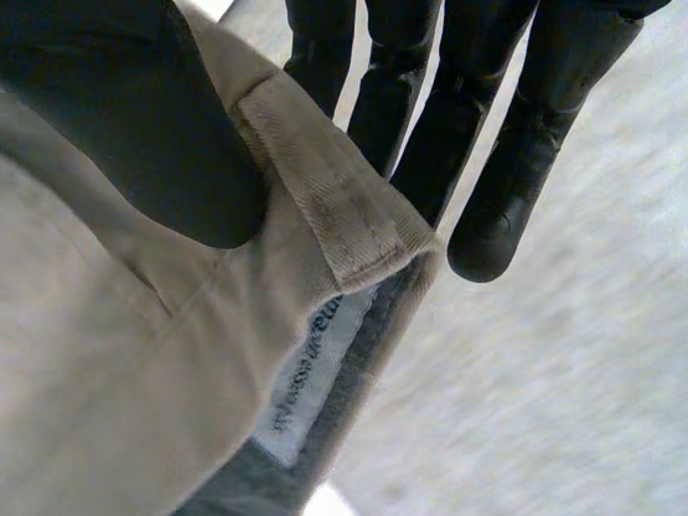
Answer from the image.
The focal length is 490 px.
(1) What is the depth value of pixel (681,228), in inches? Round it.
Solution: 23 in
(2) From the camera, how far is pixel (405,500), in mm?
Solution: 663 mm
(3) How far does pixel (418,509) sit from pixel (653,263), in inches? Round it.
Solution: 17 in
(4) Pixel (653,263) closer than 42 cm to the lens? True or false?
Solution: false
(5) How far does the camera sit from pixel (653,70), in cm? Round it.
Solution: 63 cm
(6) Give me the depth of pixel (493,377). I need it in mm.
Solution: 645 mm
